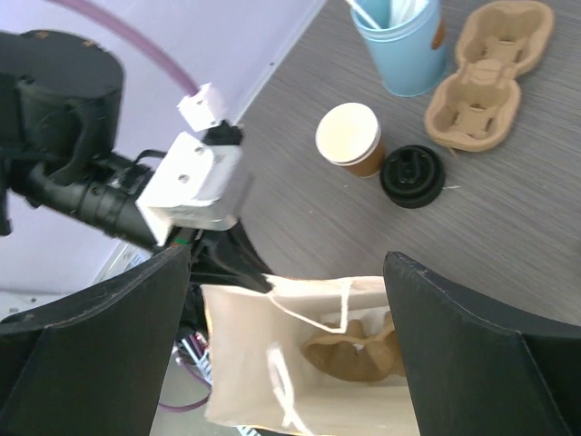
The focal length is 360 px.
how far the paper bag at (259, 331) from gripper fingers
Answer in cm. Answer in JSON.
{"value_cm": 22.9}

How far in the gripper's pointing direction does the black lid at (412, 172) lie beyond the fingertips in cm? Answer in JSON.
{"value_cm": 28.9}

Relative to my fingertips, how far to the side is the black lid at (412, 172) in cm? Answer in JSON. Positive means left.
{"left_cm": -17.2}

